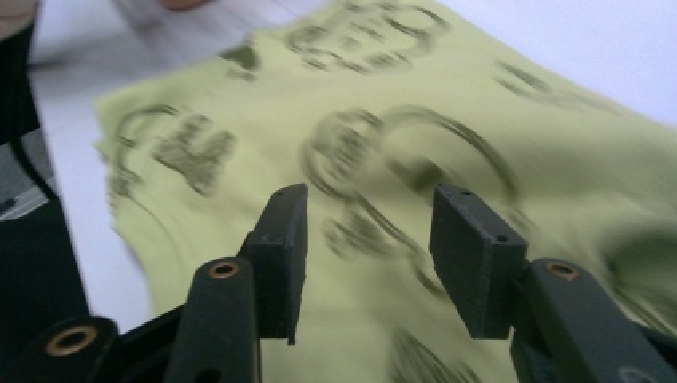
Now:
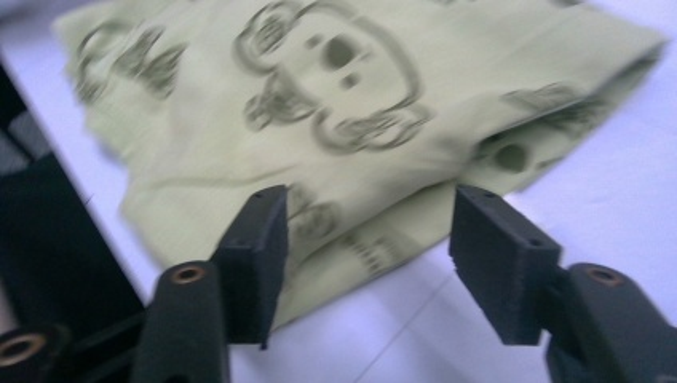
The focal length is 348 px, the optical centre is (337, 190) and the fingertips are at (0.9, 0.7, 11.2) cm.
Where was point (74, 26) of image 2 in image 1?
[112, 108]
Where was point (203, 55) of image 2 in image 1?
[262, 155]
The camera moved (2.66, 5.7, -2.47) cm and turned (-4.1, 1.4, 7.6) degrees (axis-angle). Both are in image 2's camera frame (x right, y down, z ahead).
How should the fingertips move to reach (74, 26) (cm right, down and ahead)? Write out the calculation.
In image 1: (112, 108)
Lens distortion: small
Corrected for the turn = (112, 108) rotated by (4.1, -1.4, -7.6) degrees = (85, 112)
Shift in y = 112 - 26 = 86 px
Pixels from centre = 112 - 190 = -78 px
Depth = (focal length * move down - pixels from centre * move ahead) / shift = (348 * 5.7 - (-78) * (-2.47)) / 86 = (1983.6 - 192.66) / 86 = 1790.94 / 86 = 20.8 cm
Right of the camera ≈ -15.9 cm
Down from the camera ≈ -10.0 cm
From the fingertips = (right, down, depth) - fingertips = (-15.9, -10.0, 20.8) - (0.9, 0.7, 11.2) = (-16.8, -10.7, 9.6) cm
Is that point where the fingertips would close? no
